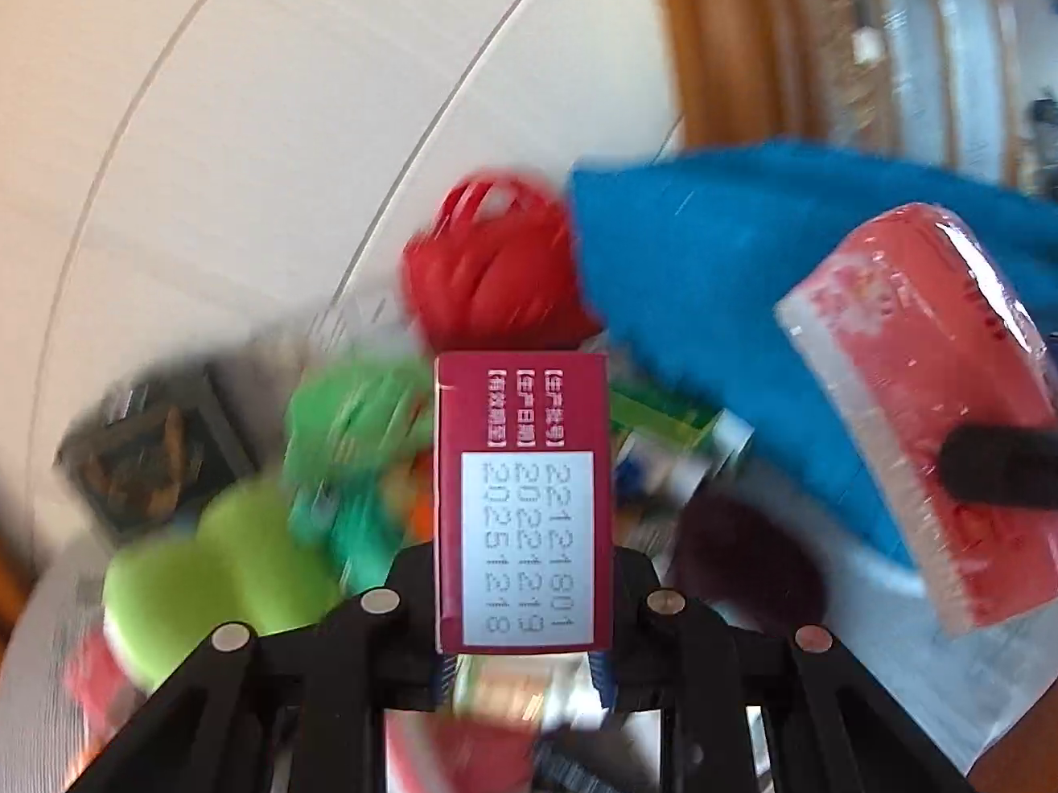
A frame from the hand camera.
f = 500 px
1. Ranking the dark red carton at (x=524, y=498) and the blue cloth at (x=712, y=289) by distance from the camera, which comes out farther?
The blue cloth
2. Width of the dark red carton at (x=524, y=498) please.
2.3 centimeters
3. Any idea how far the blue cloth at (x=712, y=289) is from the dark red carton at (x=524, y=498)?
40.6 centimeters
4. Can you tell how far the red bag at (x=496, y=264) is from the camera?
64.8 centimeters
5. Roughly how far is the dark box at (x=148, y=449) from the red bag at (x=496, y=264) in the actual scene?
53.2 centimeters
